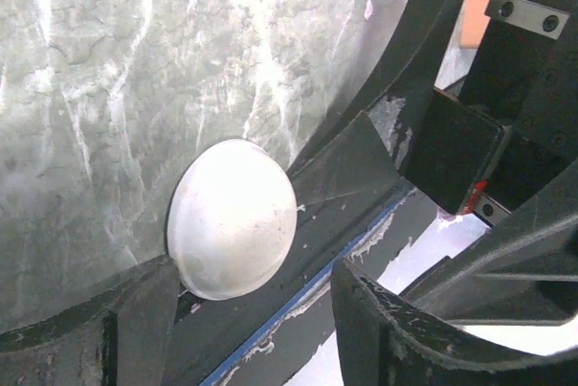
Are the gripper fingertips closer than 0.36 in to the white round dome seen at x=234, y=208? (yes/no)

no

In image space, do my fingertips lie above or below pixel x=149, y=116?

below

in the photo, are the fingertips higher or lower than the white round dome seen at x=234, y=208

lower

